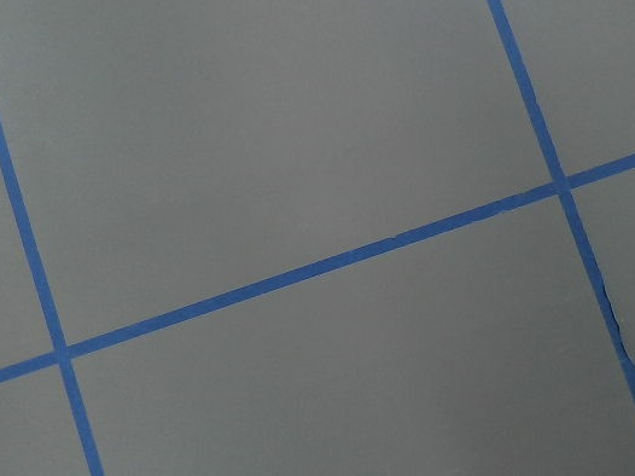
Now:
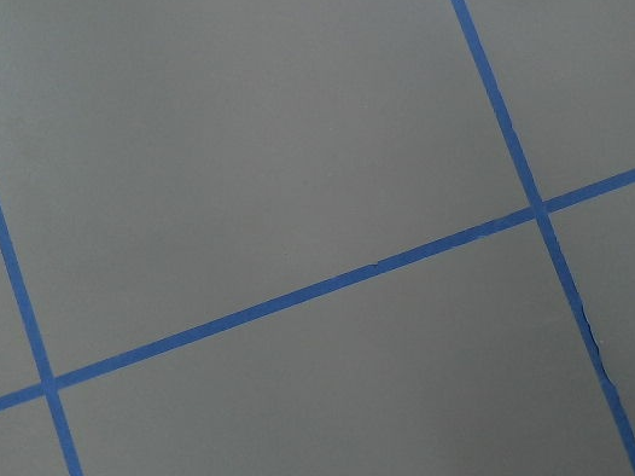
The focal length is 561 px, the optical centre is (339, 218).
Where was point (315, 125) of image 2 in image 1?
[336, 95]
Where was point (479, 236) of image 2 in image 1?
[501, 211]
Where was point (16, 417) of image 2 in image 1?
[28, 385]
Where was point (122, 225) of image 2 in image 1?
[138, 193]
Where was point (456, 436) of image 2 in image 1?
[473, 413]
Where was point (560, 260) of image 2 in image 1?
[582, 237]
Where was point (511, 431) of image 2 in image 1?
[529, 409]
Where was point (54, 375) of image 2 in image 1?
[67, 343]
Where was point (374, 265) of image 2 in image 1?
[393, 238]
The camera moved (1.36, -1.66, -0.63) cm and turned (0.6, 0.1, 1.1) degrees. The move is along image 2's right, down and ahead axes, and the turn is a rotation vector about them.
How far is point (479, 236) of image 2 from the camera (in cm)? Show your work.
Same point in image 1: (501, 211)
Lens distortion: small
With the camera's turn undone = (501, 211) rotated by (-0.6, -0.1, -1.1) degrees = (500, 214)
Shift in y = 214 - 236 = -22 px
Pixels from centre = 214 - 218 = -4 px
Depth = (focal length * move down - pixels from centre * move ahead) / shift = (561 * (-1.66) - (-4) * (-0.63)) / (-22) = (-931.26 - 2.52) / (-22) = -933.78 / (-22) = 42.4 cm
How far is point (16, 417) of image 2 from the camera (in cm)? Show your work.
Same point in image 1: (28, 385)
Lens distortion: small
With the camera's turn undone = (28, 385) rotated by (-0.6, -0.1, -1.1) degrees = (29, 398)
Shift in y = 398 - 417 = -19 px
Pixels from centre = 398 - 218 = 180 px
Depth = (focal length * move down - pixels from centre * move ahead) / shift = (561 * (-1.66) - 180 * (-0.63)) / (-19) = (-931.26 - (-113.4)) / (-19) = -817.86 / (-19) = 43.0 cm
